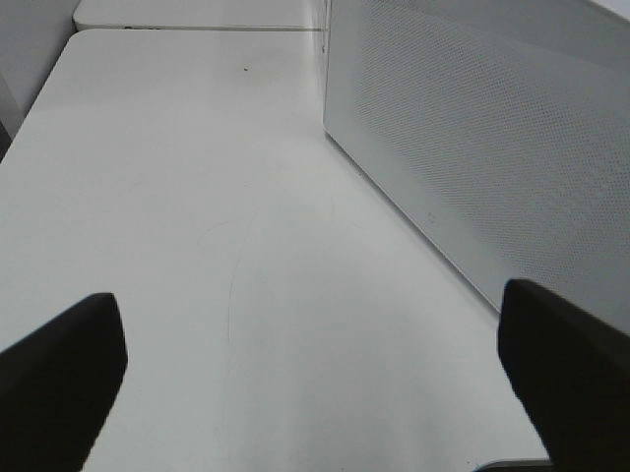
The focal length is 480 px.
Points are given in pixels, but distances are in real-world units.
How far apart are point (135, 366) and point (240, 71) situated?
1.323ft

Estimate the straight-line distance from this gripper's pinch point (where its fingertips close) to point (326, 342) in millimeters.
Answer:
272

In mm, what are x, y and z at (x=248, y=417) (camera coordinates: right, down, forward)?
(-46, 143, 344)

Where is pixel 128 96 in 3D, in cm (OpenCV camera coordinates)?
(-22.4, -14.3, 59.3)

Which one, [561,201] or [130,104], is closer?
[561,201]

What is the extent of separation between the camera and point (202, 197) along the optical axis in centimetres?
48.4

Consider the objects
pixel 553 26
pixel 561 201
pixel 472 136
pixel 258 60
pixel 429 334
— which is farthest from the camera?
pixel 258 60

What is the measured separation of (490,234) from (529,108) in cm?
10.8

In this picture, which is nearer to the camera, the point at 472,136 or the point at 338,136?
the point at 472,136

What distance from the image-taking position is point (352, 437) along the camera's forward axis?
337mm

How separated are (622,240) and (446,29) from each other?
17.2 centimetres

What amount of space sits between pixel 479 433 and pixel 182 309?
0.243 m

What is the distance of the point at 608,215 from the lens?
0.908 feet

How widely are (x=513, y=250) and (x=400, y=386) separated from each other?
13.0cm

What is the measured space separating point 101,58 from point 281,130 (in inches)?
11.07

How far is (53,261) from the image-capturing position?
0.430 m

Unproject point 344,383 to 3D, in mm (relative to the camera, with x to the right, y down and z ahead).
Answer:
(23, 126, 361)

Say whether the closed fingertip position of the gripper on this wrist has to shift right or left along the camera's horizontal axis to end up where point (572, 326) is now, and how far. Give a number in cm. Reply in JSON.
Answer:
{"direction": "right", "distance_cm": 5.0}

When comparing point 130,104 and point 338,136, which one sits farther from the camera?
point 130,104

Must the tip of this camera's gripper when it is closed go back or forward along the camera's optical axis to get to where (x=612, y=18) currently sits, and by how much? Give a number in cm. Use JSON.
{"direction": "forward", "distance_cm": 11.3}

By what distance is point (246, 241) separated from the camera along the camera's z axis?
44.8cm

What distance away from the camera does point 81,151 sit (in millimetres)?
526

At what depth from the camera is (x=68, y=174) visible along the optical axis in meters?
0.502

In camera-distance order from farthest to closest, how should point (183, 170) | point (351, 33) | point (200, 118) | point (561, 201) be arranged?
point (200, 118)
point (183, 170)
point (351, 33)
point (561, 201)

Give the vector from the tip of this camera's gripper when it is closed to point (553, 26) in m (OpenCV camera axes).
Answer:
(0.129, -0.133, 0.143)

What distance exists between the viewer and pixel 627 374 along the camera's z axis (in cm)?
7.8

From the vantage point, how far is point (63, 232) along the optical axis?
0.451 meters
